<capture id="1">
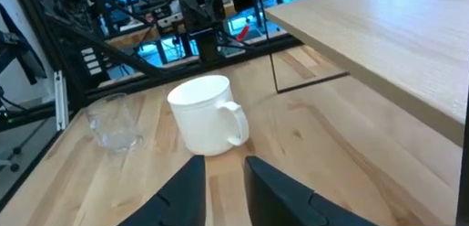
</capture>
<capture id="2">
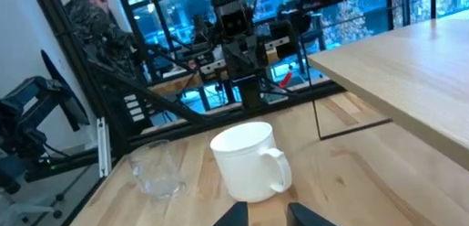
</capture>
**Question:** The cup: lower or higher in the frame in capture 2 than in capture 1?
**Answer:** Lower

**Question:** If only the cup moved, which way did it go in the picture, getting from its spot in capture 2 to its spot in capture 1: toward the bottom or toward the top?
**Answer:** Toward the top

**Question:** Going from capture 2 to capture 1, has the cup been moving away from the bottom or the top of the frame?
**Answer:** The bottom

